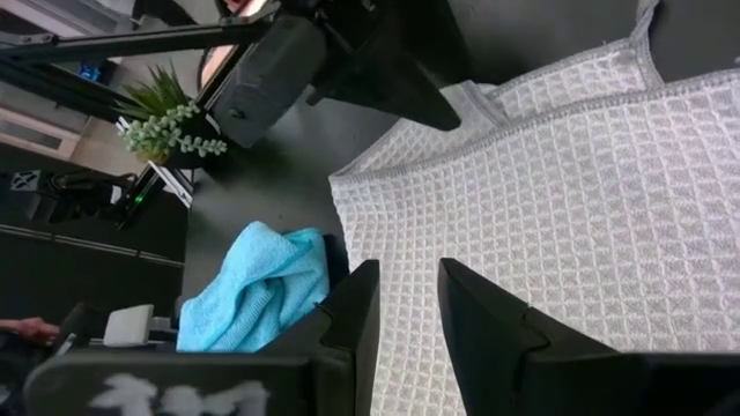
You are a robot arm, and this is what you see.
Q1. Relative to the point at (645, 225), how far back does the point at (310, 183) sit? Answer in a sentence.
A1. The point at (310, 183) is farther from the camera than the point at (645, 225) by 19.0 cm.

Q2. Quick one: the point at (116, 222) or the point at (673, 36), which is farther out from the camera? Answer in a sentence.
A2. Of the point at (673, 36) and the point at (116, 222), the more remote from the camera is the point at (116, 222).

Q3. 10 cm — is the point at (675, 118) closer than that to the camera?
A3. no

